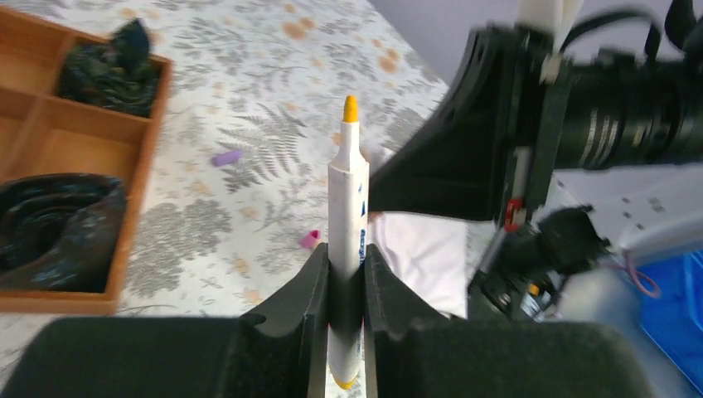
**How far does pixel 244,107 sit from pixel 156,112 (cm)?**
The distance is about 13.2 centimetres.

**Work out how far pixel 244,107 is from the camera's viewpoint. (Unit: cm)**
Its depth is about 46.2 centimetres.

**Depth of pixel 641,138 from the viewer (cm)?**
I'd estimate 17.3 centimetres.

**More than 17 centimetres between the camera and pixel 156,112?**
Yes.

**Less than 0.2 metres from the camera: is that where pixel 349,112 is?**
Yes.

